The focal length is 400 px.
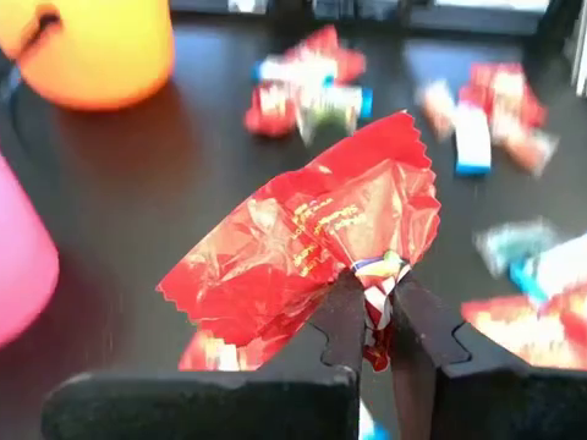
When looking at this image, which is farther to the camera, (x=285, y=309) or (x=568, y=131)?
(x=568, y=131)

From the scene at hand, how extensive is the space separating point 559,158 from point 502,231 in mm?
139

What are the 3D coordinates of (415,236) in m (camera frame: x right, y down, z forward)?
(0.031, 0.004, 0.100)

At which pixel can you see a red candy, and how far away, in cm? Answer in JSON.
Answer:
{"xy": [314, 238], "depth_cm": 10.0}

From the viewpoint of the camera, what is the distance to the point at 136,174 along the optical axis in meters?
0.368

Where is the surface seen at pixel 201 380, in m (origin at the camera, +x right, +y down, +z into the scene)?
(-0.008, 0.014, 0.036)

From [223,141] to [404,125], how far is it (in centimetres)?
31.2

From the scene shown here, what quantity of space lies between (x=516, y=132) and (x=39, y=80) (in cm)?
46.2

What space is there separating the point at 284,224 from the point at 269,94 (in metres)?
0.325

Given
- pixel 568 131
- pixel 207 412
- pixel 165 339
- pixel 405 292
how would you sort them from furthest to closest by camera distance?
pixel 568 131
pixel 165 339
pixel 405 292
pixel 207 412

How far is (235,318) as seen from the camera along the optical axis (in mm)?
102

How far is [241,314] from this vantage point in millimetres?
102

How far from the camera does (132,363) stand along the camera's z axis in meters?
0.265

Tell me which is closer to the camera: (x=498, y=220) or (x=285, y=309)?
(x=285, y=309)

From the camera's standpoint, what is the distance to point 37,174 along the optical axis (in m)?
0.367

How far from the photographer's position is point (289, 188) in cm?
10.7

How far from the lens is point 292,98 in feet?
1.338

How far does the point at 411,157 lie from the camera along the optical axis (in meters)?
0.103
